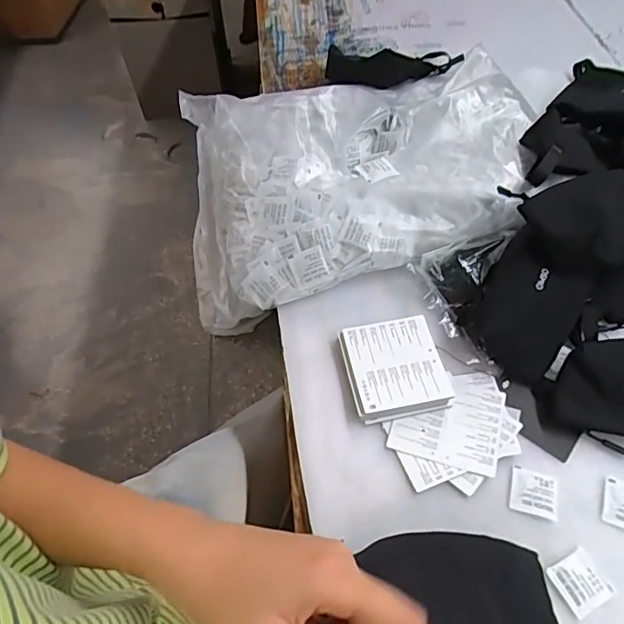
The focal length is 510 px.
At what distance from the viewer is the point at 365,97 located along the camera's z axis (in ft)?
2.313

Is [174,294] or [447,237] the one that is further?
[174,294]

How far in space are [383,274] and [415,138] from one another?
197mm

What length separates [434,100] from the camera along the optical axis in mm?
679

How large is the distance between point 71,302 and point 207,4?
1230 mm

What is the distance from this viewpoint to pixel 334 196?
58.1 centimetres

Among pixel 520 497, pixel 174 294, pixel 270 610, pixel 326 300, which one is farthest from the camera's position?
pixel 174 294

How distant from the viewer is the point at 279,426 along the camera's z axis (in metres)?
0.575

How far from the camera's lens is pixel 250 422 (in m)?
0.597

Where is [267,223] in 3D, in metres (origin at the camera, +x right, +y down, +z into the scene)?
(-0.050, -0.101, 0.580)

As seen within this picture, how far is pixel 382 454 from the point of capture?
479 millimetres

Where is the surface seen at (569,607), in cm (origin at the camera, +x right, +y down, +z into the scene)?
(20.4, 23.5, 40.2)

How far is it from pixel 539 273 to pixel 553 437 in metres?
0.160

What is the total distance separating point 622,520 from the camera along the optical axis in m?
0.439

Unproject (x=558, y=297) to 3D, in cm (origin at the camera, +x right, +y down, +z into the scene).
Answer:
(24.8, -1.4, 50.9)

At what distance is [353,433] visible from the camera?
489 mm

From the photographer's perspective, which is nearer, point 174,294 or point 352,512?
point 352,512

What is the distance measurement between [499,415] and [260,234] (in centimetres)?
32.1

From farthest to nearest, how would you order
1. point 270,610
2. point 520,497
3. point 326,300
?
point 326,300, point 520,497, point 270,610

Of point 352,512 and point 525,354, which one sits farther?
point 525,354

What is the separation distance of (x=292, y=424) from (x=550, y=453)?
245 millimetres

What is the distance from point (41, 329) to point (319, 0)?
1178mm

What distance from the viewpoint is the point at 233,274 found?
23.35 inches
